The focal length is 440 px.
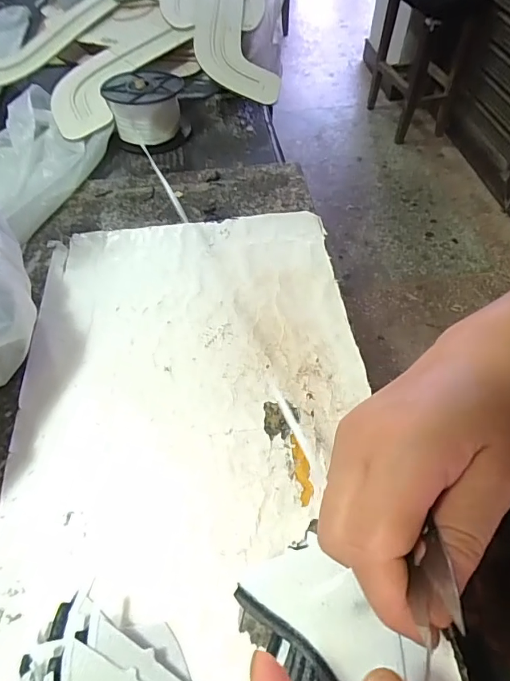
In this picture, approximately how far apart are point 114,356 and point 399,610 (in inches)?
10.17

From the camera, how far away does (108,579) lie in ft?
0.820

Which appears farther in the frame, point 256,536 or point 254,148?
point 254,148

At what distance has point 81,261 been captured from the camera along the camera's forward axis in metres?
0.405

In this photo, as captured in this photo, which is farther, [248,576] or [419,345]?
[419,345]

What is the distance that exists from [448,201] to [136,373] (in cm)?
164.4

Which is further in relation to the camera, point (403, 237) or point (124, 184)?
point (403, 237)

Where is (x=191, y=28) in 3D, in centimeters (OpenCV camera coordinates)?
(-8.8, -43.1, 60.6)

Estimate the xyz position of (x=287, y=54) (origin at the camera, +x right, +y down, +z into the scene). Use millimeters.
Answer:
(186, -1619, 2486)

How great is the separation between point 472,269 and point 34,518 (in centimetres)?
147.9

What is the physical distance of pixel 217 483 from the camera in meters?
0.281

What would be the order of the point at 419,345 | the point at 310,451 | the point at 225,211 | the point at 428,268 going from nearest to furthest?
1. the point at 310,451
2. the point at 225,211
3. the point at 419,345
4. the point at 428,268

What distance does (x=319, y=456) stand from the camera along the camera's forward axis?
0.956 ft

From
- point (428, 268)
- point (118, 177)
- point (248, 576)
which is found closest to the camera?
point (248, 576)

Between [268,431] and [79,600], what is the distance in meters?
0.147

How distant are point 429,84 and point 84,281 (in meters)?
2.084

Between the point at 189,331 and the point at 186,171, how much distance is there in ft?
0.743

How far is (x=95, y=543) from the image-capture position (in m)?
0.262

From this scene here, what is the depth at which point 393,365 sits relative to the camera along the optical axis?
119.5 cm

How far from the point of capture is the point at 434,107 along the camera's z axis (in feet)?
6.239

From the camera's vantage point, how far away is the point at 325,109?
214.4 centimetres

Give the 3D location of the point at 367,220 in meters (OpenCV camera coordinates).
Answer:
(0.410, -0.438, 1.606)

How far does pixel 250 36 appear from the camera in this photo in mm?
625
